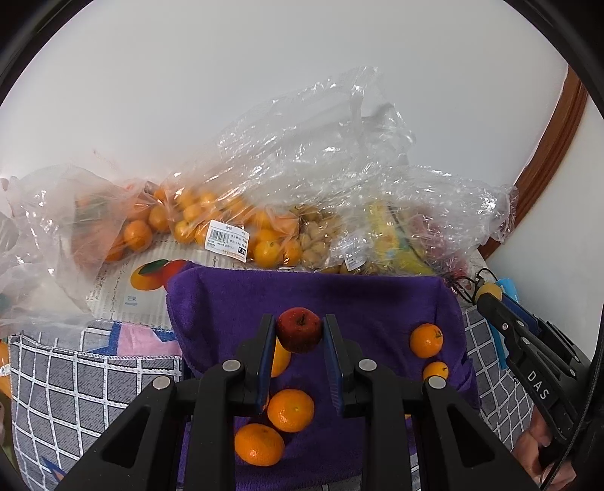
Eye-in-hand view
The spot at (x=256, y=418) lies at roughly 0.174 meters from the camera.
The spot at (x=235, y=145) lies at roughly 0.205 meters from the camera.
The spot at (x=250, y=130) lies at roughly 0.196 meters from the camera.
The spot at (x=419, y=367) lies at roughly 0.238 meters from the camera.
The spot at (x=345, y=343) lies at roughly 0.094 meters from the camera.
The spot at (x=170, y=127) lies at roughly 0.230 meters from the camera.
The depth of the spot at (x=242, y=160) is 0.221 meters.
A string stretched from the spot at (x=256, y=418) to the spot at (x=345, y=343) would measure 0.145 meters.
